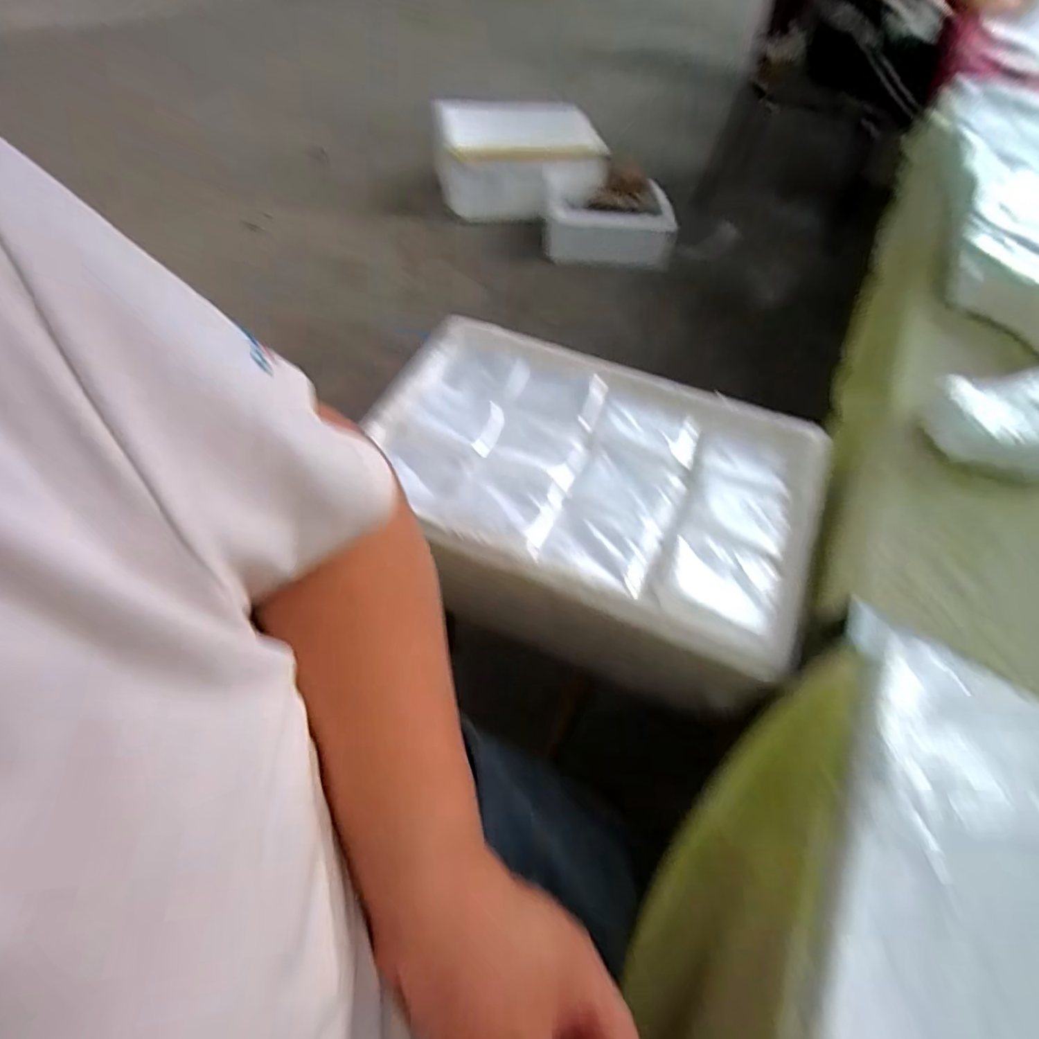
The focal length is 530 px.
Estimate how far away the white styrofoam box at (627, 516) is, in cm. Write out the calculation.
Edge pixels: (366, 428), (812, 566)
Actual size: about 46.2 cm
Apparent size = sqrt((812 - 366)^2 + (566 - 428)^2) = 467 px
Distance = focal length * actual size / apparent size = 530 * 46.2 / 467 = 52.4 cm
